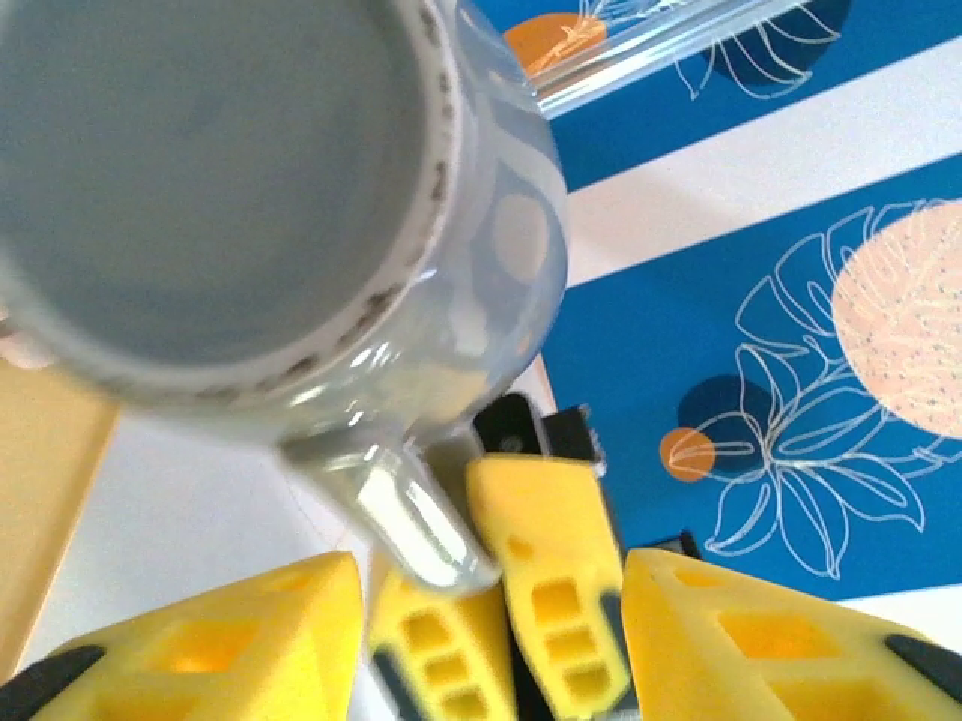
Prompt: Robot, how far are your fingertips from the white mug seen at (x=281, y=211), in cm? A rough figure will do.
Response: 6 cm, roughly.

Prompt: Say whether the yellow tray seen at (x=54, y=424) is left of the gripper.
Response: Yes

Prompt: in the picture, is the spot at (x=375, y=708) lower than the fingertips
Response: Yes.

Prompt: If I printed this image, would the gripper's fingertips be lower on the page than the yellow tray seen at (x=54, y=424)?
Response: Yes.

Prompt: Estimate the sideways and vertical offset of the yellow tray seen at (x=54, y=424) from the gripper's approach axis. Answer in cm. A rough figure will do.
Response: It's 22 cm left and 9 cm down.

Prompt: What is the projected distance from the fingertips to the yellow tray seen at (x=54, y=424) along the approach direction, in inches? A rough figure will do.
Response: 7 in ahead.

